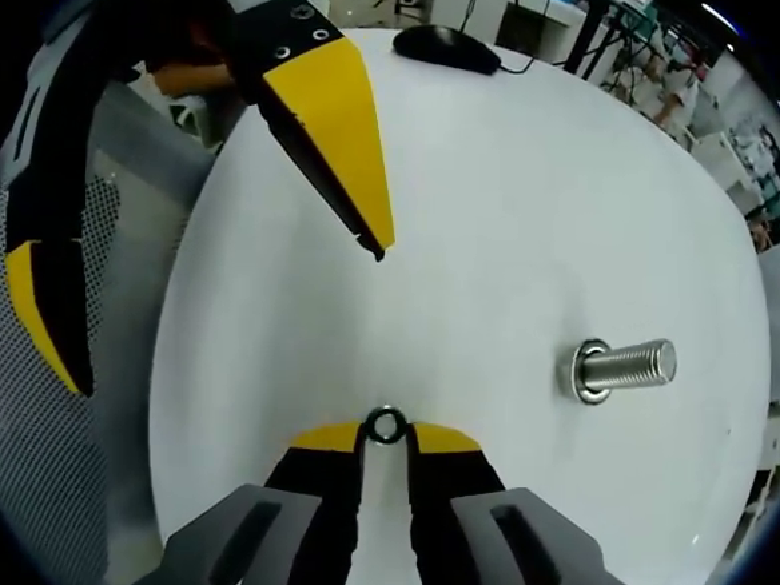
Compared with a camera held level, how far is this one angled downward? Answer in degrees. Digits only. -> 72
